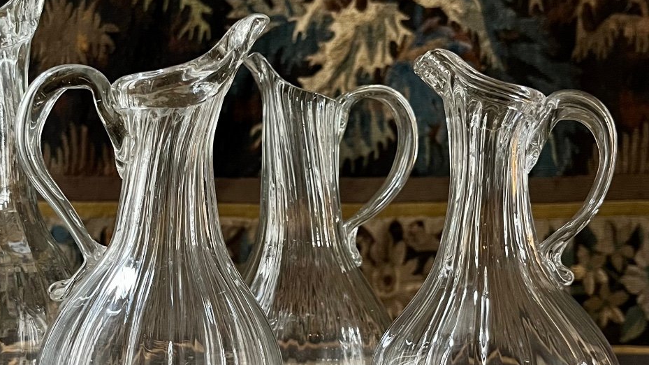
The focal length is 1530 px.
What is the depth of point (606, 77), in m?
1.00
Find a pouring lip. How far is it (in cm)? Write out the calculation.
Pixel: (191, 71)
Edges: (122, 107), (268, 19)
Apparent span = sqrt((268 - 122)^2 + (107 - 19)^2) = 170 px
Physical span: about 8.0 cm
Depth = focal length * physical span / apparent span = 1530 * 8.0 / 170 = 72.0 cm
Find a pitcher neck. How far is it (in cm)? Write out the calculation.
Pixel: (486, 185)
Edges: (485, 269), (486, 103)
Apparent span = sqrt((486 - 485)^2 + (269 - 103)^2) = 166 px
Physical span: about 8.1 cm
Depth = focal length * physical span / apparent span = 1530 * 8.1 / 166 = 74.7 cm
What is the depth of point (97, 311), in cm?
72.3
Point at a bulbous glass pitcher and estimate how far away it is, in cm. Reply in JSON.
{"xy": [155, 301], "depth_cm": 72.1}
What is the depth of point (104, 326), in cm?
71.7
